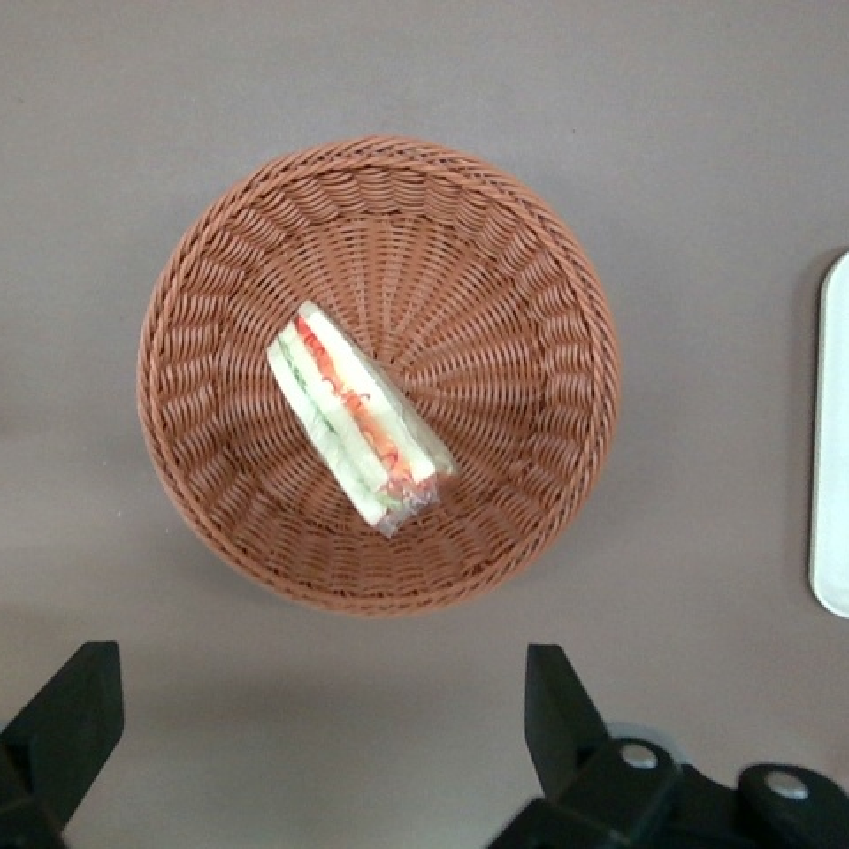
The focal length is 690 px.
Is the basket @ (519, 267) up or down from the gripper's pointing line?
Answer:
Up
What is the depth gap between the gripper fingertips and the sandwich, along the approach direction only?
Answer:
218 millimetres
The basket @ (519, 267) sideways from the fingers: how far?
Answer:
Right by 101 millimetres
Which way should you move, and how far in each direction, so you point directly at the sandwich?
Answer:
Right by 3 millimetres, up by 23 millimetres
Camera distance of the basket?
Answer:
427 millimetres
